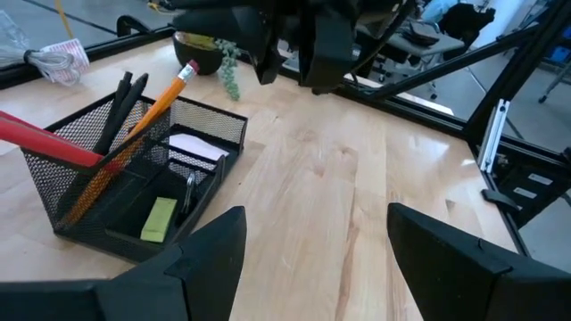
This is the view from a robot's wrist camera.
what sideways move puts the gripper in line with the orange pencil at <147, 120>? Tell me briefly.
=> I'd say 130 millimetres left.
Relative to the gripper, how far over to the left or right is the yellow-green marker at <161, 218>? Tell me briefly.
=> Roughly 131 millimetres left.
Which vertical way does the arm shift, in its camera's picture, to aim straight at the yellow-green marker at <161, 218>? Tell me briefly.
=> Down in the wrist-cam view.
